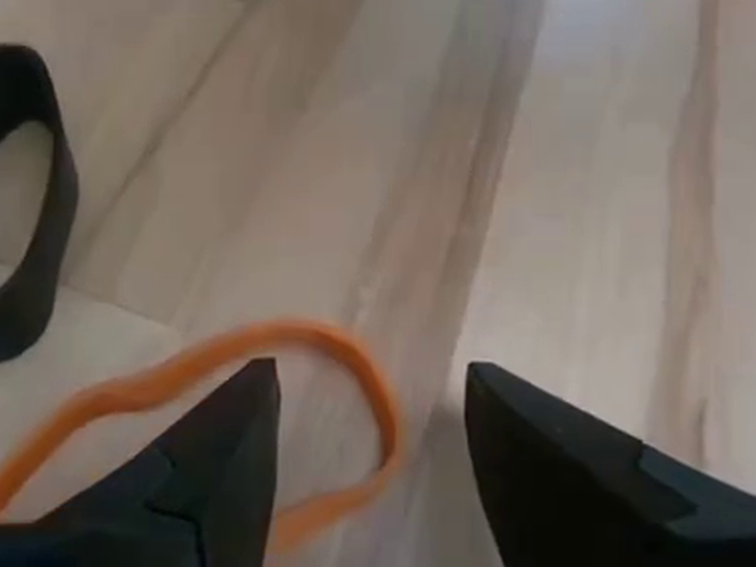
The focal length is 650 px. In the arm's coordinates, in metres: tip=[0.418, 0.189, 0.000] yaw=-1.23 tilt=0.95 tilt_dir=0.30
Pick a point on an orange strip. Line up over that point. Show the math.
Orange strip: pixel (130, 394)
Spot straight below the gripper: (370, 399)
Gap right in the image: about -0.042 m
Gap up in the image: about -0.001 m
Image right, in the arm's axes = (cos(yaw), sin(yaw)) = (cos(-1.23), sin(-1.23)) = (0.334, -0.942)
Image up, in the arm's axes = (-sin(yaw), cos(yaw)) = (0.942, 0.334)
Move = gap right * image right + gap up * image up = -0.042 * (0.334, -0.942) + (-0.001) * (0.942, 0.334) = (-0.015, 0.039) m
Target = tip + move = (0.418, 0.189) + (-0.015, 0.039) = (0.403, 0.228) m
Length of the move = sqrt((-0.015)^2 + 0.039^2) = 0.042 m
Lined up before the move (within 0.02 m)? 0.042 >= 0.02, so no
